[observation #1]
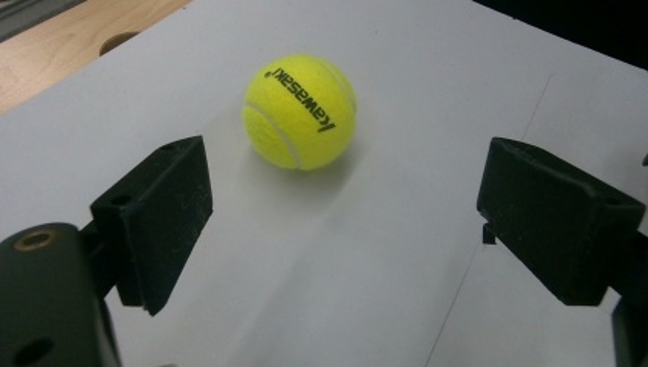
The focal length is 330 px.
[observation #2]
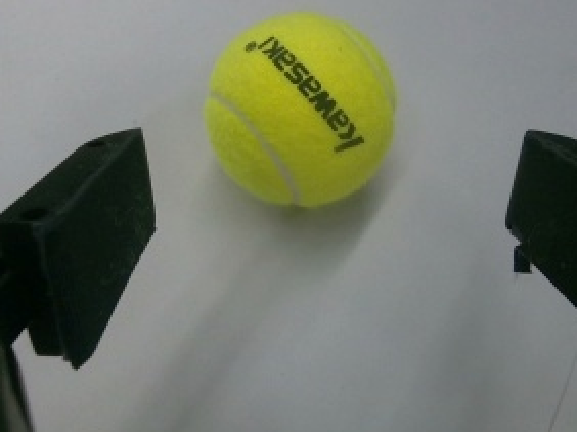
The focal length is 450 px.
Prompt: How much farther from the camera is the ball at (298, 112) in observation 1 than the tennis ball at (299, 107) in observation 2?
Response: 40 mm

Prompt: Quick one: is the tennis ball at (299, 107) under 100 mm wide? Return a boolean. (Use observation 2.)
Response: true

